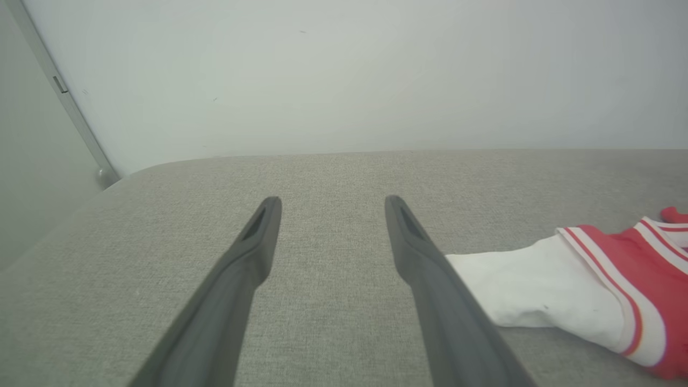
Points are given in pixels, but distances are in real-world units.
Can you estimate how far the spot at 626,231 is from the spot at 361,320? Reply in plain English.
Answer: Just about 23.7 centimeters.
Could you estimate how far the spot at 399,144 is from the camera? Reply in plain English.
Answer: Approximately 60.7 centimeters.
Who's farther from the camera here, the spot at 361,320 or the spot at 626,231? Reply in plain English.
Answer: Probably the spot at 626,231.
Depth to the spot at 596,173, please. Reply in plain English.
Answer: Approximately 32.3 centimeters.
